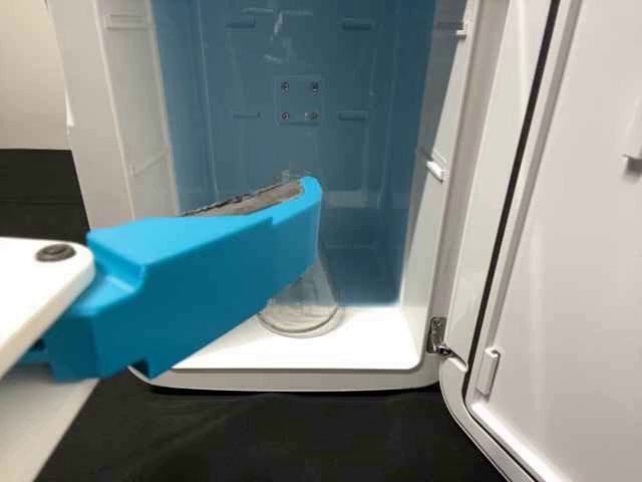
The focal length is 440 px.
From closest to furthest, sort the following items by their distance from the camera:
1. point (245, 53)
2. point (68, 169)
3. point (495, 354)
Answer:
point (495, 354)
point (245, 53)
point (68, 169)

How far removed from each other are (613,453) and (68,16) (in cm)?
36.9

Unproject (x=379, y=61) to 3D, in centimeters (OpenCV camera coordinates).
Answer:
(6.1, -17.6, 42.9)

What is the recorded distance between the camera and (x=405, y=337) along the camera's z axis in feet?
1.24

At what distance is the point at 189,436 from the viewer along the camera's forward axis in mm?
327

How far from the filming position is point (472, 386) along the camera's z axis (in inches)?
12.01

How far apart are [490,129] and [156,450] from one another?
1.025ft

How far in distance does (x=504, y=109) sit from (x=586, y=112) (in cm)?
4.6

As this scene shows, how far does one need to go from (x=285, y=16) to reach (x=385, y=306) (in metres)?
0.29

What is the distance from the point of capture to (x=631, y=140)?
19.2cm

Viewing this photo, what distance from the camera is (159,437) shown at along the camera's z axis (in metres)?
0.33

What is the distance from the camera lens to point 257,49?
423 millimetres

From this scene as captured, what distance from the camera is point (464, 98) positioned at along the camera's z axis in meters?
0.26

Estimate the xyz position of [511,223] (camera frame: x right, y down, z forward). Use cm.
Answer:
(11.1, -1.1, 25.2)

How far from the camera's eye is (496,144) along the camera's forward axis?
257mm

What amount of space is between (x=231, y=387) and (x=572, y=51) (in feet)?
1.06

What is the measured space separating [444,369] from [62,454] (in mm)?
284

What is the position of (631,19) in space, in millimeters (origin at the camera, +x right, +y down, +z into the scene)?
(134, -95, 187)

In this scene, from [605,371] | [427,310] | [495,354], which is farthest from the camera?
[427,310]

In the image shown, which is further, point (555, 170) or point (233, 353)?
point (233, 353)

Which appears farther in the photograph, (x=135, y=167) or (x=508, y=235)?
(x=135, y=167)

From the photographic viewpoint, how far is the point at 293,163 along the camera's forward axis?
0.48 meters
